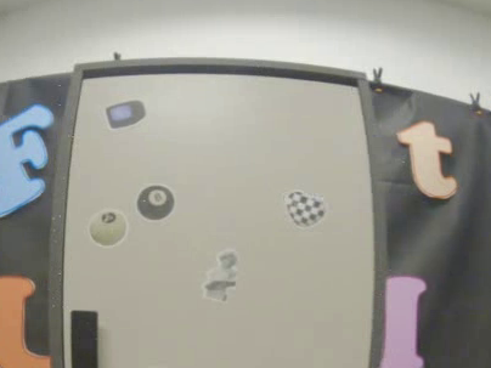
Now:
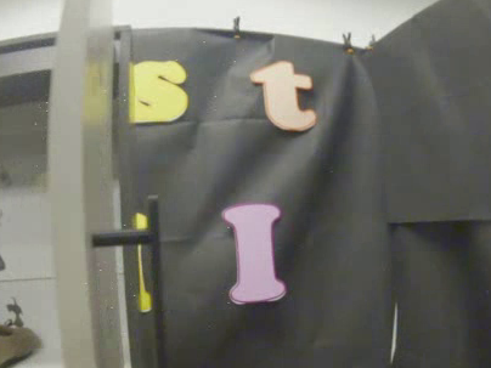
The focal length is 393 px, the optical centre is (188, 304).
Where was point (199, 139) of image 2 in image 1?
hidden
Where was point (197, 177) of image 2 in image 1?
hidden
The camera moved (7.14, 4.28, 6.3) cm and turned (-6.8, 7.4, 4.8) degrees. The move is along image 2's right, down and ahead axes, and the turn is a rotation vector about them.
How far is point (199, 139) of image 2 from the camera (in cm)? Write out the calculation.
Same point in image 1: hidden, so can't triangulate
Estimated depth ≈ 96.8 cm
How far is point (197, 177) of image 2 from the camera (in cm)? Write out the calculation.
Same point in image 1: hidden, so can't triangulate
Estimated depth ≈ 98.5 cm
